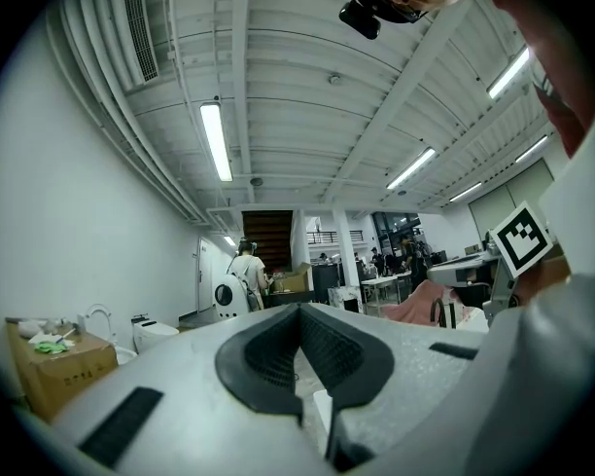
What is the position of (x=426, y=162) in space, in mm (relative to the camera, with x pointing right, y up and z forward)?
(2738, 1571, 2283)

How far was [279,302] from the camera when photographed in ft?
7.430

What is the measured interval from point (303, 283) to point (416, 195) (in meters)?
4.316

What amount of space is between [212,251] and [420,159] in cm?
622.9

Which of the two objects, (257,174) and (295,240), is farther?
(295,240)

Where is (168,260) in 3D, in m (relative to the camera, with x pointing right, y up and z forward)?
(-2.500, -0.464, 2.302)

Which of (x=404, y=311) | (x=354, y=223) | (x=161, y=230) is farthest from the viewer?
(x=354, y=223)

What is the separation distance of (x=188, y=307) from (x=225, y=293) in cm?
283.3

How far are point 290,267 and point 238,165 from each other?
12.028 feet

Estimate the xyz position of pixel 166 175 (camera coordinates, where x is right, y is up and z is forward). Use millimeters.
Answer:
(-1895, 881, 1589)

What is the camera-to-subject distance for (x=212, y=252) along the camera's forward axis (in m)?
4.841

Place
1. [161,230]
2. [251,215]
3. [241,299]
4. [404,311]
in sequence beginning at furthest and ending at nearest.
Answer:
[251,215] > [161,230] > [404,311] > [241,299]

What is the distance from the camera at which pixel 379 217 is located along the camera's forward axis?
5.679m

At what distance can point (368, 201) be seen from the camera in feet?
13.017

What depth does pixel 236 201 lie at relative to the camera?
129.01 inches

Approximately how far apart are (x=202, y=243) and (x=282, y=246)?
2493mm

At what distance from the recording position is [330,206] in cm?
359.5

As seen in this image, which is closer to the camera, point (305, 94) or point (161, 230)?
point (305, 94)

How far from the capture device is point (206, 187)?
261.8 centimetres

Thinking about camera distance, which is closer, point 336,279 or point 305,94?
point 305,94

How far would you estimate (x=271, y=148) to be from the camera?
199.3 centimetres

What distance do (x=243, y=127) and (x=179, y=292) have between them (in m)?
3.347

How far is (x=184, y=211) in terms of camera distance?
8.846ft
